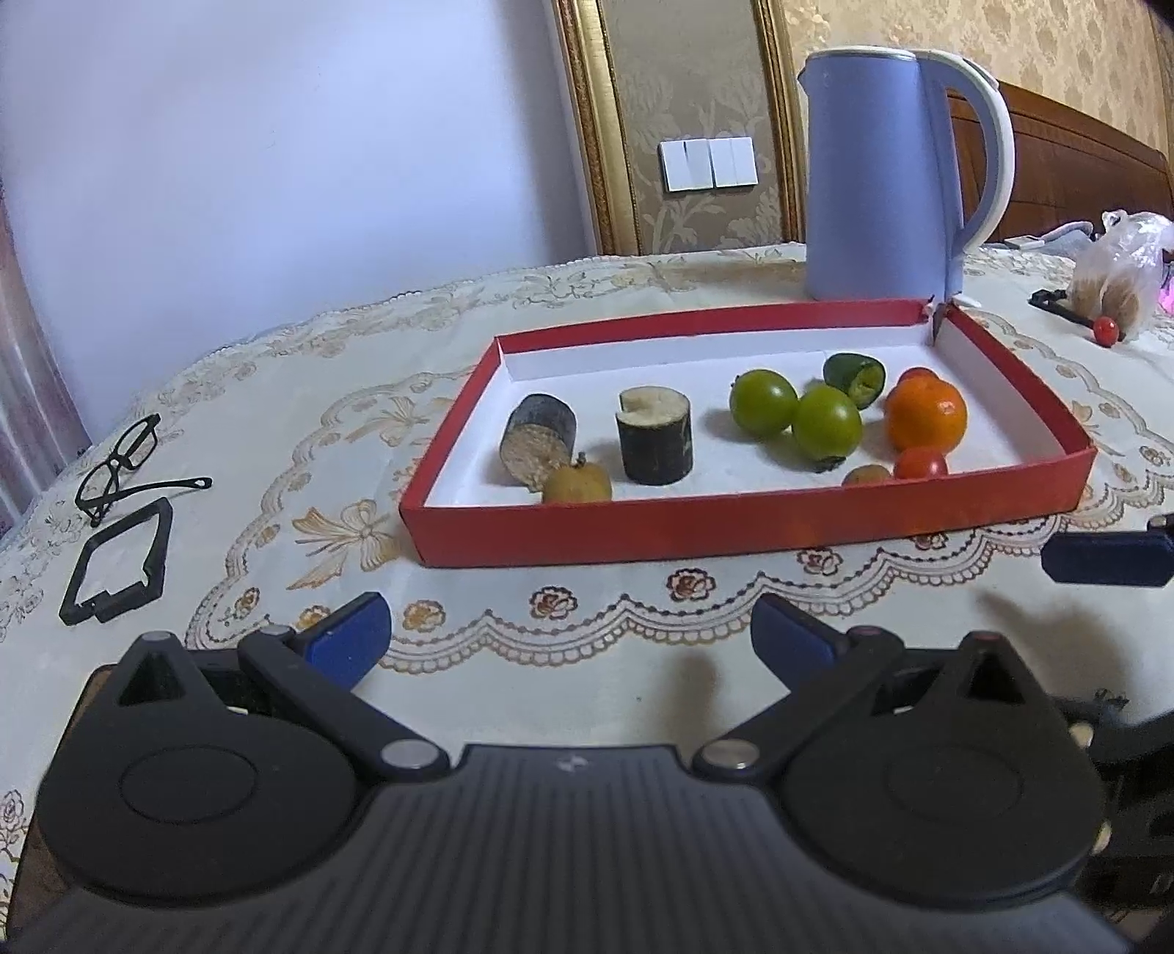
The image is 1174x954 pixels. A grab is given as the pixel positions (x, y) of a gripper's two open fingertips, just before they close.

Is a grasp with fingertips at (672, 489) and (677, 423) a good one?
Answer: Yes

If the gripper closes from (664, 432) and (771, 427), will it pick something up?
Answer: No

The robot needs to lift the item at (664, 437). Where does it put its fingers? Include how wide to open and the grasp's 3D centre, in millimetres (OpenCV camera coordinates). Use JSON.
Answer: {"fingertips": [[599, 459], [714, 449]], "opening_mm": 55, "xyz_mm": [41, -4, 260]}

